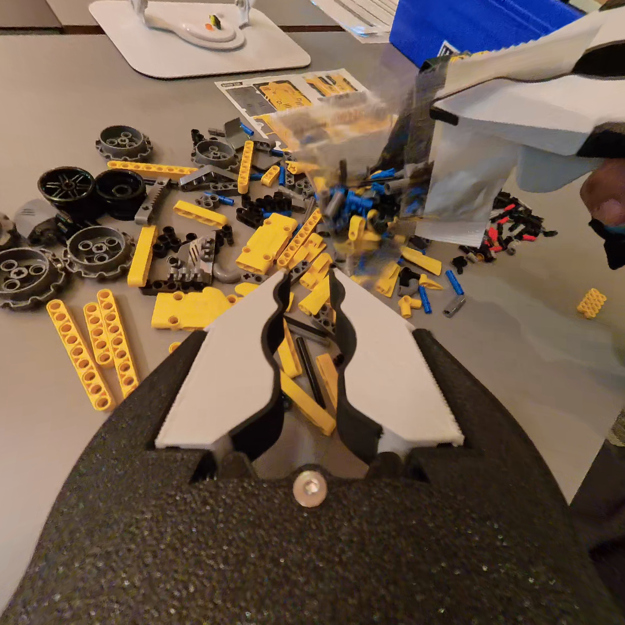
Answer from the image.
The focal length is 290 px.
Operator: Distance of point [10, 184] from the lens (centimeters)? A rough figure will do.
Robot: 20 cm.
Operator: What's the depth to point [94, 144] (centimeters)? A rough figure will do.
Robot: Around 23 cm.
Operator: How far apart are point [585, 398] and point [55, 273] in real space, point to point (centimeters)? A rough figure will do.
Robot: Around 37 cm, point to point.
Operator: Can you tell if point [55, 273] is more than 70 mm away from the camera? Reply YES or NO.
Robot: YES
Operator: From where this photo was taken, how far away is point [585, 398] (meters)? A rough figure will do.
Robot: 0.22 m or so.
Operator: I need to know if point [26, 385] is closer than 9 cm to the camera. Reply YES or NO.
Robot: NO
